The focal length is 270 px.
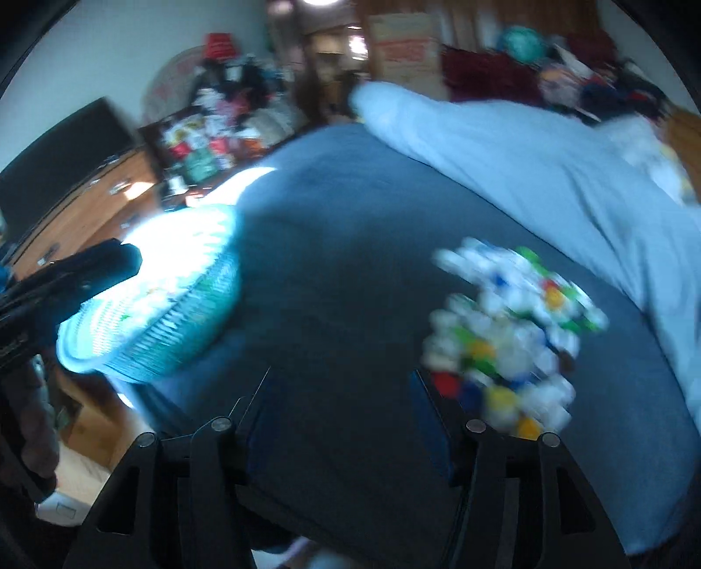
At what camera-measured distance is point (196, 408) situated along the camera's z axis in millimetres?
273

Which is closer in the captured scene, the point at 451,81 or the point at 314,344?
the point at 314,344

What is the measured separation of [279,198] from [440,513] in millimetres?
682

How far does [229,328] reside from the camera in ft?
1.16

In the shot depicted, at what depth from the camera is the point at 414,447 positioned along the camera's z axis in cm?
23.0

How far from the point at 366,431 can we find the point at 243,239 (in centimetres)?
43.5

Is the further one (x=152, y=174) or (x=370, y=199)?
(x=152, y=174)

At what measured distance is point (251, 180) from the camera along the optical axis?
0.76m

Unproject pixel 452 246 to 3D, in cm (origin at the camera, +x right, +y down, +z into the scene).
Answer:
(17.6, -9.0, 42.3)

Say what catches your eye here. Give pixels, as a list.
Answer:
- basket [157, 319]

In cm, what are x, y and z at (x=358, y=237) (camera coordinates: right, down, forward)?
(2.0, -11.1, 46.8)

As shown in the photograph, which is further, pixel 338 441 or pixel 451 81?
pixel 451 81

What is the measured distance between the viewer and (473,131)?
693 millimetres

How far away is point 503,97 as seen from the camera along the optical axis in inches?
41.07

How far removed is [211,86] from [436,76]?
4.700ft

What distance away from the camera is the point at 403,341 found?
0.31m

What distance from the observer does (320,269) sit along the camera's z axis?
0.42m

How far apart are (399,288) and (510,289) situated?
15.4 cm
